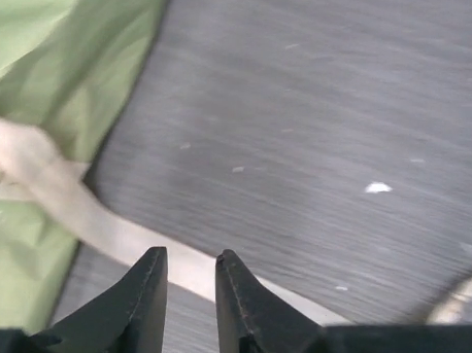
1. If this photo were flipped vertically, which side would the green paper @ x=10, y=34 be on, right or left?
Left
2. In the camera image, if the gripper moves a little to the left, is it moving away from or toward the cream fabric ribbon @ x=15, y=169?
Toward
